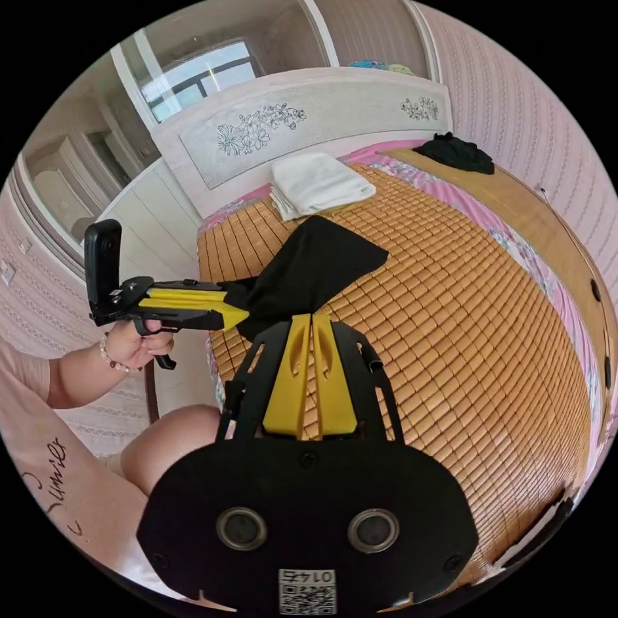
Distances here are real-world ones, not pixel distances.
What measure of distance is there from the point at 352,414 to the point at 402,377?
0.28 m

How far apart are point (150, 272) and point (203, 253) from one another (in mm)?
836

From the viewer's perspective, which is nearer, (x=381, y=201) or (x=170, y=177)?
(x=381, y=201)

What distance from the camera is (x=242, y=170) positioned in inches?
27.77

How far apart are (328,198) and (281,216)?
0.577ft

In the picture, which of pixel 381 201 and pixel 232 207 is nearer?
pixel 381 201

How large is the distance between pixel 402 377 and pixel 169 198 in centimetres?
128.3

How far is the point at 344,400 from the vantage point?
0.07 metres

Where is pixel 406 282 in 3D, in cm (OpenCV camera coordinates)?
(21.3, -5.9, 37.1)

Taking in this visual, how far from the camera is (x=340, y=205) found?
0.54m

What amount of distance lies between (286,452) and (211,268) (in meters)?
0.63

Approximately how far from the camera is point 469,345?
0.918ft

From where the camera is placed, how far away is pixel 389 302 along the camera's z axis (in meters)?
0.36

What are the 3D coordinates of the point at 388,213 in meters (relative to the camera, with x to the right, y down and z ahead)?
(0.243, -0.294, 0.496)

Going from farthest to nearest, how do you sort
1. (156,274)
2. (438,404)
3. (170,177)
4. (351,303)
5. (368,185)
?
(156,274), (170,177), (368,185), (351,303), (438,404)

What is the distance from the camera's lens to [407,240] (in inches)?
16.90

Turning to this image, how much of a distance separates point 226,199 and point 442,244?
0.93 m

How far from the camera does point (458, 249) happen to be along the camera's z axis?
385mm

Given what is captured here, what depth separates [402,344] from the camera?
31.6 cm

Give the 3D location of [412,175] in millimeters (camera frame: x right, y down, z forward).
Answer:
(450, -589, 614)

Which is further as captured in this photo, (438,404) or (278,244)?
(278,244)

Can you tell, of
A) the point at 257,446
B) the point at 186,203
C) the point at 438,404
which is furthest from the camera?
the point at 186,203

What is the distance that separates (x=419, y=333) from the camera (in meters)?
0.32
